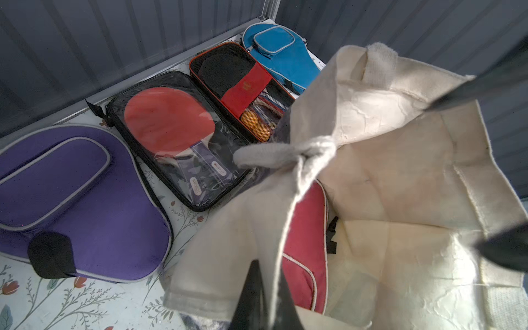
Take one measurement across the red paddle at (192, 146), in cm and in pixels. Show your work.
Real size ≈ 24.0 cm
Endpoints: (141, 91), (225, 182)
Size in the image = √((225 − 141)² + (182 − 91)²) = 124 px
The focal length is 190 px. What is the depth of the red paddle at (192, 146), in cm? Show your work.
Distance = focal length × real size / size in the image = 190 × 24.0 / 124 = 36.8 cm
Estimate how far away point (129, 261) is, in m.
0.273
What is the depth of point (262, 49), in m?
0.504
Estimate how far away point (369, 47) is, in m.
0.125
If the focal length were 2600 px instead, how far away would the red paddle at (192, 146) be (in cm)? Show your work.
Distance = focal length × real size / size in the image = 2600 × 24.0 / 124 = 503.2 cm
